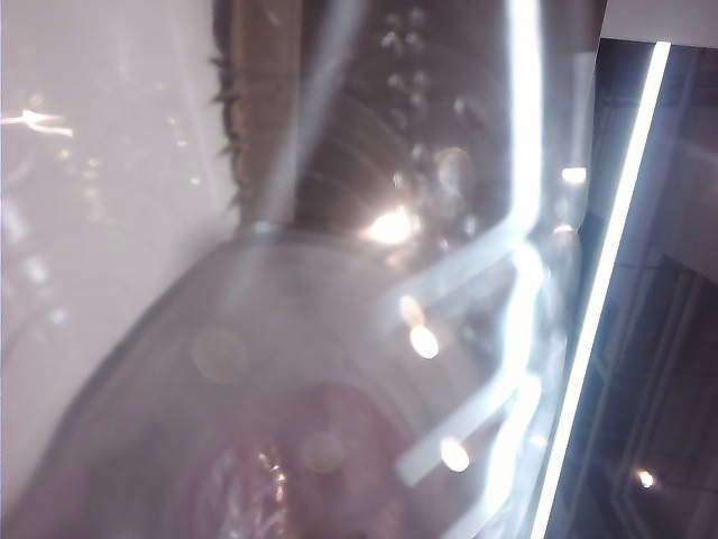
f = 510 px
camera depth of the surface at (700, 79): 355 centimetres.
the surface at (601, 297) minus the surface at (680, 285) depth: 62 centimetres.
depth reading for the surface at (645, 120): 393 centimetres.
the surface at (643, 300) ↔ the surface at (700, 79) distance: 167 centimetres.
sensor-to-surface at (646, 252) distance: 399 centimetres.
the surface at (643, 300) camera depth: 410 centimetres.
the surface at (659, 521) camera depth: 383 centimetres.
